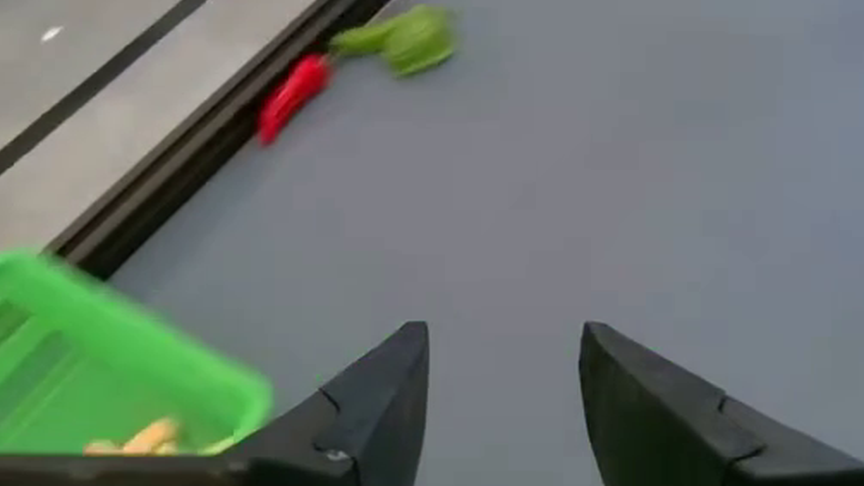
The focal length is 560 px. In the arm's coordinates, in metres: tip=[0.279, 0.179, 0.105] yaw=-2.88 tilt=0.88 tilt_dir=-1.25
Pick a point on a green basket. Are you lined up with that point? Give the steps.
Green basket: pixel (47, 370)
Where the gripper would land if lowered vertically: (506, 452)
Offset right in the picture ≈ -0.177 m
Offset up in the picture ≈ 0.028 m
Picture right, in the arm's axes = (cos(yaw), sin(yaw)) = (cos(-2.88), sin(-2.88)) = (-0.966, -0.259)
Picture up, in the arm's axes = (-sin(yaw), cos(yaw)) = (0.259, -0.966)
Move = offset right × picture right + offset up × picture up = -0.177 × (-0.966, -0.259) + 0.028 × (0.259, -0.966) = (0.178, 0.019) m
Goal = tip + move = (0.279, 0.179) + (0.178, 0.019) = (0.457, 0.198) m
Distance to move = √(0.178² + 0.019²) = 0.179 m
Lined up (within 0.02 m)? 0.179 ≥ 0.02, so no
